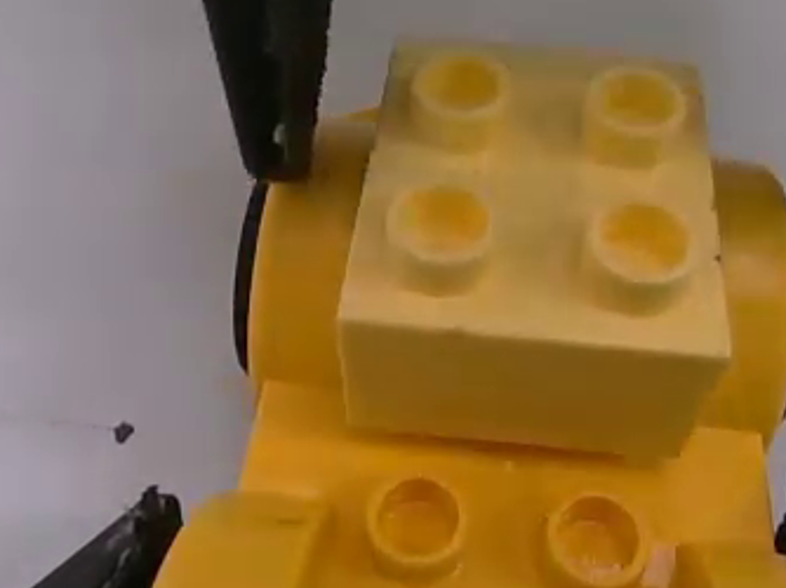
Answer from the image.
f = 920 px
What lateral and vertical jog brings the TCP onto the line toward the pale yellow block? -> Roughly 0.6 centimetres to the right and 3.2 centimetres up.
How far should you strafe to line up with the car? -> It comes to 1.0 centimetres to the right.
